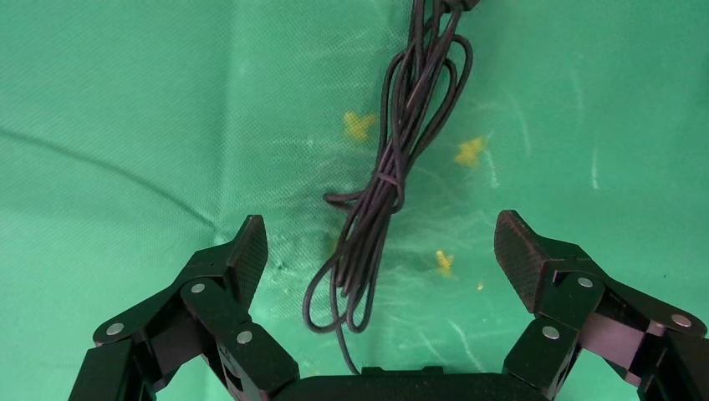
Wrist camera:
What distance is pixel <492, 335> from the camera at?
roughly 20.4 cm
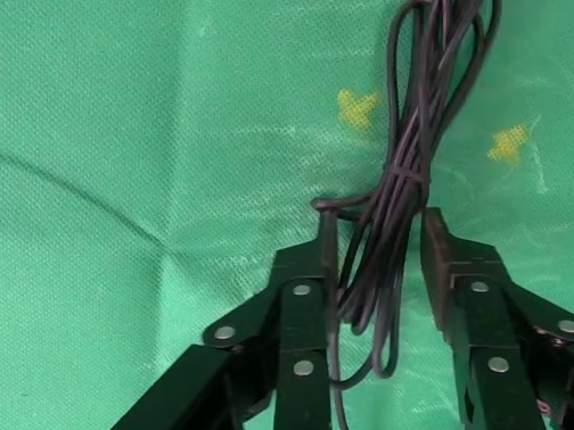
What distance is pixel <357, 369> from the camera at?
roughly 18.4 cm
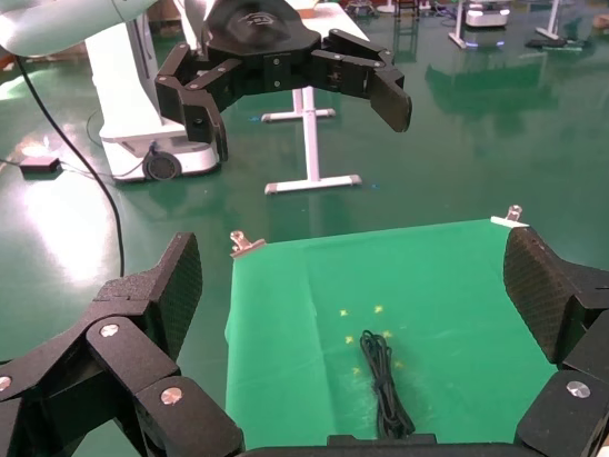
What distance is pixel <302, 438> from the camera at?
roughly 61.8 cm
